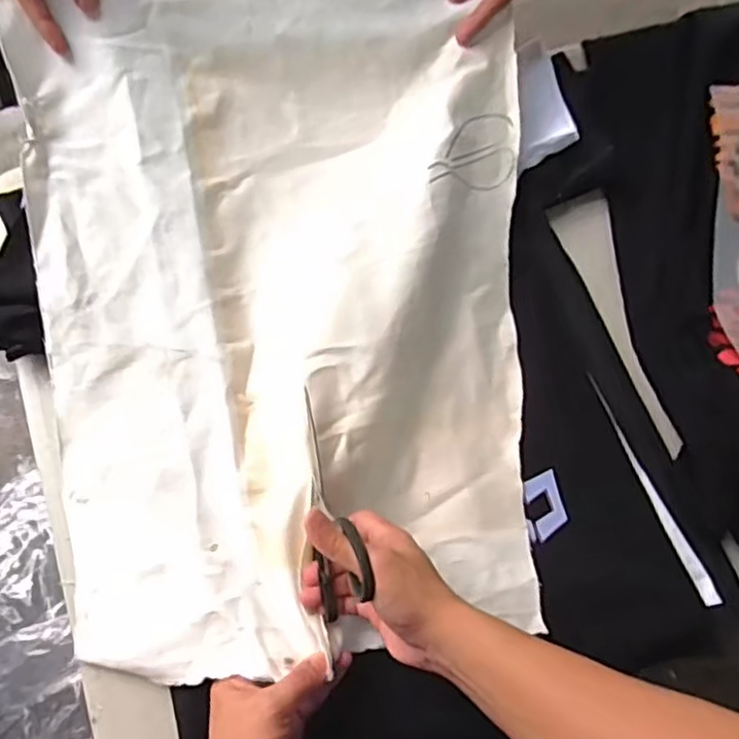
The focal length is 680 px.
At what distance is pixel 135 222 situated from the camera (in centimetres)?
59.3

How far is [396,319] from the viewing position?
0.59 metres

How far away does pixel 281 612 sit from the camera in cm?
51.1

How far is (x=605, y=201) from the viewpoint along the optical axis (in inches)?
29.72

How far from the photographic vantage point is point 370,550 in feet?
1.46

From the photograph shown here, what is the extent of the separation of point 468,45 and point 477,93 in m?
0.04

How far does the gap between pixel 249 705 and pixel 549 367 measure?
409 mm

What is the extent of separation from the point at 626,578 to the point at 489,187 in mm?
382

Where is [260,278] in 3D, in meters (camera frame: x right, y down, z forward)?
(-0.101, -0.079, 0.621)

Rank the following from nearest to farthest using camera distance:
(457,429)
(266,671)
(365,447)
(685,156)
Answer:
(266,671)
(365,447)
(457,429)
(685,156)

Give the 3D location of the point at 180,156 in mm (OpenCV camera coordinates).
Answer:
(-171, -186, 617)

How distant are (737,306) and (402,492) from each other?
40.0 cm

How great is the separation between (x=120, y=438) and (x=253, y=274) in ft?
0.62

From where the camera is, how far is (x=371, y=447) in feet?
1.84

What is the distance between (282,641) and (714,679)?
1193 millimetres

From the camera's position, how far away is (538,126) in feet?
2.42

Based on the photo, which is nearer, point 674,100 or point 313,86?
point 313,86

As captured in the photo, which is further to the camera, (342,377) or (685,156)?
(685,156)

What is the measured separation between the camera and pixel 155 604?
51.3cm

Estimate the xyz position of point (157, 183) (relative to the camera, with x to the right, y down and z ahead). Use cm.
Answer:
(-18.9, -16.0, 60.5)

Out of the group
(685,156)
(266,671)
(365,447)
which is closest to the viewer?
(266,671)

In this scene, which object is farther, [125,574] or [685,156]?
[685,156]

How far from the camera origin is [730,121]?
2.619 feet
